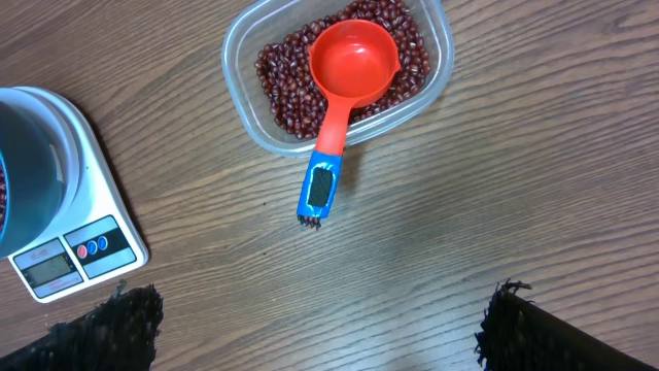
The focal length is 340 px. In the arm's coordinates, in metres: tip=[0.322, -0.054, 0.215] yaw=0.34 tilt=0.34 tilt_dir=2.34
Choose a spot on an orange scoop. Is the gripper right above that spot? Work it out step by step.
Orange scoop: at (355, 62)
Where the gripper would land: (363, 193)
Offset right in the picture ~ -0.006 m
Offset up in the picture ~ 0.111 m
Picture right, in the arm's axes = (cos(yaw), sin(yaw)) = (cos(0.34), sin(0.34)) = (0.943, 0.333)
Picture up, in the arm's axes = (-sin(yaw), cos(yaw)) = (-0.333, 0.943)
Move = offset right * picture right + offset up * picture up = -0.006 * (0.943, 0.333) + 0.111 * (-0.333, 0.943) = (-0.043, 0.103) m
New position = tip + move = (0.322, -0.054) + (-0.043, 0.103) = (0.279, 0.049) m
Length of the move = sqrt((-0.043)**2 + 0.103**2) = 0.112 m
Lined up (within 0.02 m)? 0.112 >= 0.02, so no
